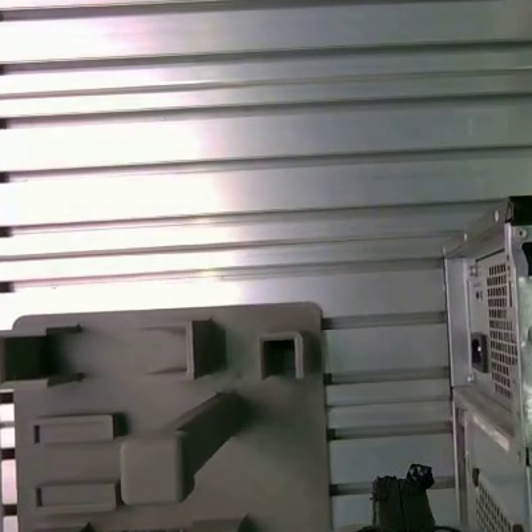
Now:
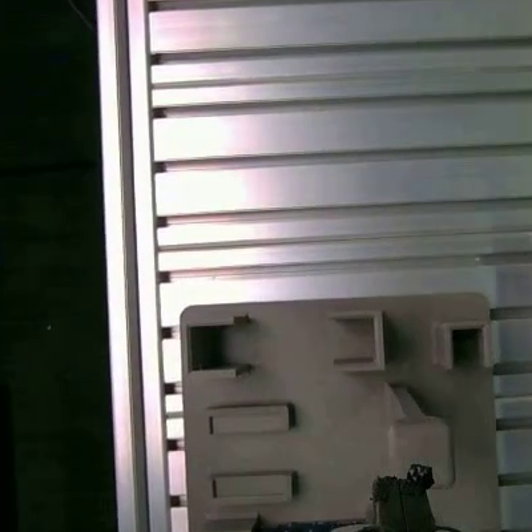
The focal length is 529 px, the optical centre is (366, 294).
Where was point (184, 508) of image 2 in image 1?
[15, 517]
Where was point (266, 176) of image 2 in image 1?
[102, 186]
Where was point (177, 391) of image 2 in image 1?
[13, 400]
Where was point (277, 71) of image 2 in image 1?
[114, 82]
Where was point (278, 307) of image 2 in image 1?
[109, 317]
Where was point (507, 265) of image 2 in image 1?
[341, 274]
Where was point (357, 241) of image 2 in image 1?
[191, 251]
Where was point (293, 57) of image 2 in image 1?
[130, 68]
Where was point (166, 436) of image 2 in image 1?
[0, 445]
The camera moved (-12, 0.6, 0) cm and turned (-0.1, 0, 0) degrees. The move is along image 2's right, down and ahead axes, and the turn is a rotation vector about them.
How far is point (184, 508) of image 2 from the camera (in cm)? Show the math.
In image 1: (15, 517)
Lens distortion: too large to triangulate
Depth ≈ 37.1 cm
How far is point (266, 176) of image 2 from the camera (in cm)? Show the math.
In image 1: (102, 186)
Lens distortion: small
Without the rotation = (102, 186) rotated by (0.1, 0, 0) degrees = (102, 185)
Disparity in x = 102 - 266 = -164 px
Pixels from centre = 102 - 366 = -264 px
Depth = (focal length × move right - pixels from centre × move ahead) / disparity = (529 × (-12) - (-264) × 0) / (-164) = (-6348 - 0) / (-164) = -6348 / (-164) = 38.7 cm
